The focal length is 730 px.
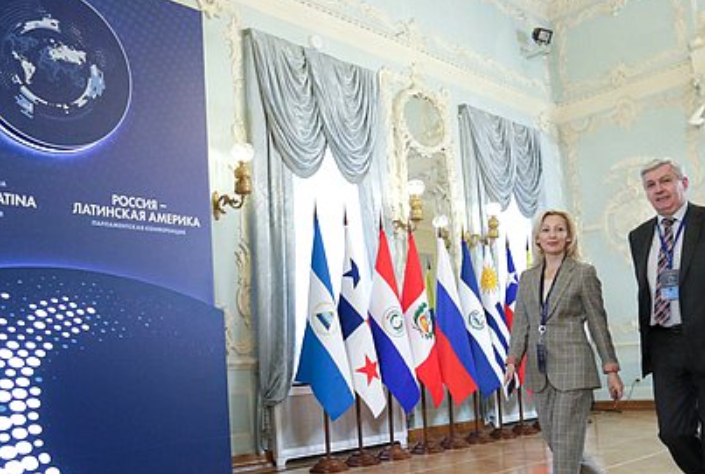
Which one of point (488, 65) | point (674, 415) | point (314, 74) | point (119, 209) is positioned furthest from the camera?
point (488, 65)

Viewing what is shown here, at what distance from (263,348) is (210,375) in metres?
1.56

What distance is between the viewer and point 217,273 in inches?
198

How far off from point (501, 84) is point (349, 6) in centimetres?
245

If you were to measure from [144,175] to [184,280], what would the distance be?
0.55 metres

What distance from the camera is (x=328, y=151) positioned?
6095 millimetres

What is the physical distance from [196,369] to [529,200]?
5575mm

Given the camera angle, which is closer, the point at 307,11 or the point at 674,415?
the point at 674,415

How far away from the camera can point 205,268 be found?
12.1ft

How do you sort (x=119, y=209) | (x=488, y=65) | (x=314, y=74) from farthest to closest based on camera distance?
(x=488, y=65)
(x=314, y=74)
(x=119, y=209)

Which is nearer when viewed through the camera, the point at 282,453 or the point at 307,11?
the point at 282,453

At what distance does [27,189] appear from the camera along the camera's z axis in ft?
10.2

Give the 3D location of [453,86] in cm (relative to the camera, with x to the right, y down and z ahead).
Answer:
(103, -154, 771)

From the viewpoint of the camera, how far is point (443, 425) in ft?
21.7

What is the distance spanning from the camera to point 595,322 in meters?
2.75

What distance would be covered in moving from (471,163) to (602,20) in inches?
117

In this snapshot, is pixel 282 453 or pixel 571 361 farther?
pixel 282 453

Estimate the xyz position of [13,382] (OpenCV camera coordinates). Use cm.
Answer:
(-138, 59, 287)

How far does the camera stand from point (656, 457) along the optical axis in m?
4.79

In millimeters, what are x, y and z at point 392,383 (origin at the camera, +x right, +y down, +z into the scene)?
(291, 1075, 5331)

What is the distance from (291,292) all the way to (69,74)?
2.46 m

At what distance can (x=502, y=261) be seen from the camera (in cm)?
734

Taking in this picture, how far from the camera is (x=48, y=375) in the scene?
9.75ft
